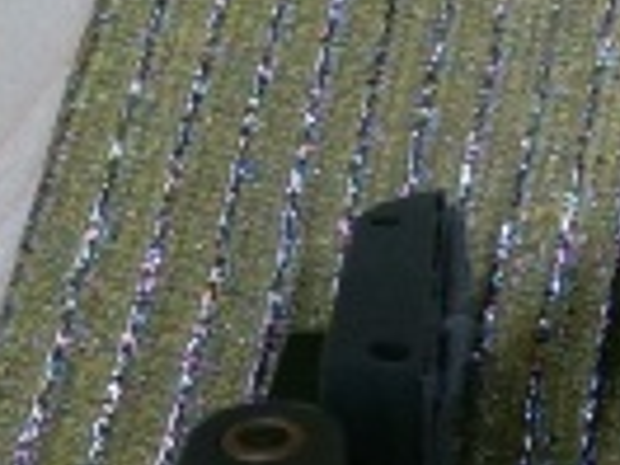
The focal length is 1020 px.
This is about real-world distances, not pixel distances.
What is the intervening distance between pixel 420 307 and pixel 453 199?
4.2 cm

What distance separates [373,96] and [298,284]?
0.084 ft

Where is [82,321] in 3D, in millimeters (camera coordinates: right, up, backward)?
(-25, -10, -122)

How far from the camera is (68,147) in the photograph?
129 mm

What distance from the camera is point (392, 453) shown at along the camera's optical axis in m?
0.074

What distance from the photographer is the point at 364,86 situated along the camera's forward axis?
12.7 centimetres

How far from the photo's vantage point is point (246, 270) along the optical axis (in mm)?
122

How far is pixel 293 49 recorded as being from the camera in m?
0.130

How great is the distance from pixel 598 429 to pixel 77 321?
6.0 cm

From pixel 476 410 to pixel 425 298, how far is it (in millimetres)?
31

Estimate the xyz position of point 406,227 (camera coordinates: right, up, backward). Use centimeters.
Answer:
(0.9, 0.0, -9.3)

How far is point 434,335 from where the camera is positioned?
79 mm

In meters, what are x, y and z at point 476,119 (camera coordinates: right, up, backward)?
(0.021, 0.014, -0.125)

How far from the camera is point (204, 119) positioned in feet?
0.421

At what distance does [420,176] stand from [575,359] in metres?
0.034

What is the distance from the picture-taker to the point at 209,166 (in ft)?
0.414

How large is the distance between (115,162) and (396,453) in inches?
2.61

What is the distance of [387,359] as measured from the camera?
76 mm
